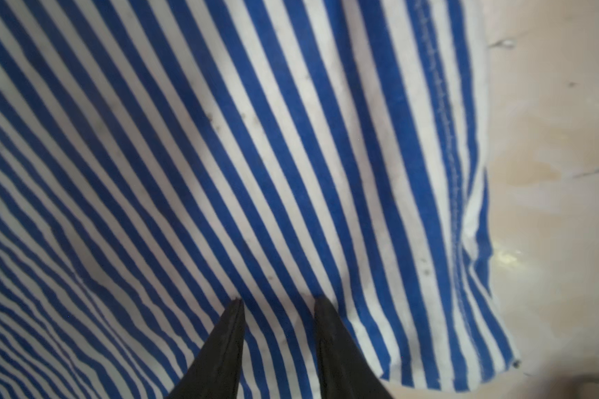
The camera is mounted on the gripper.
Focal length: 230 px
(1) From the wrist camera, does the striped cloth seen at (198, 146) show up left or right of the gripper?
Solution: My answer: left.
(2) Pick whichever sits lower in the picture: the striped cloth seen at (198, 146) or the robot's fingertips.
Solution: In the picture, the robot's fingertips appear lower than the striped cloth seen at (198, 146).
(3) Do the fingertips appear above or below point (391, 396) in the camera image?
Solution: The fingertips appear above point (391, 396) in the camera image.
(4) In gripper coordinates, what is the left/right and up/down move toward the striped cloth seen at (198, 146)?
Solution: Go 1.0 in to the left and 2.5 in up.
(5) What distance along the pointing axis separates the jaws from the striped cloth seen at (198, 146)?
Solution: 0.4 in from the fingertips.
